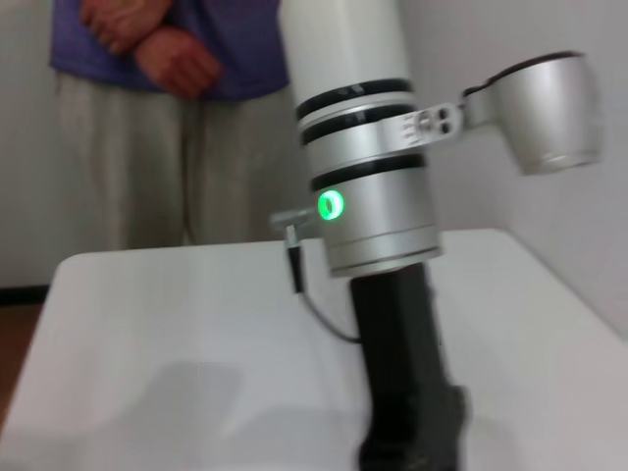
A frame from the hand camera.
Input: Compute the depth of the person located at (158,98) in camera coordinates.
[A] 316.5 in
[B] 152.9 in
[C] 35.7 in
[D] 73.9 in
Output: C
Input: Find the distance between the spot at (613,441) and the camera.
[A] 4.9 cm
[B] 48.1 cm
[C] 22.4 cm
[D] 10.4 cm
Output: B
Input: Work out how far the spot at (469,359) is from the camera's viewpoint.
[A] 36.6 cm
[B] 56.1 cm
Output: B
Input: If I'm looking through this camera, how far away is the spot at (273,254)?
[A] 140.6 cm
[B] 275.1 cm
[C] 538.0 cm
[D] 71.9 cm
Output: D
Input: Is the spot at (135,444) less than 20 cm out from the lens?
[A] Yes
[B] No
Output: B
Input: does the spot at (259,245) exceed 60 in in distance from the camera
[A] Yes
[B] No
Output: B
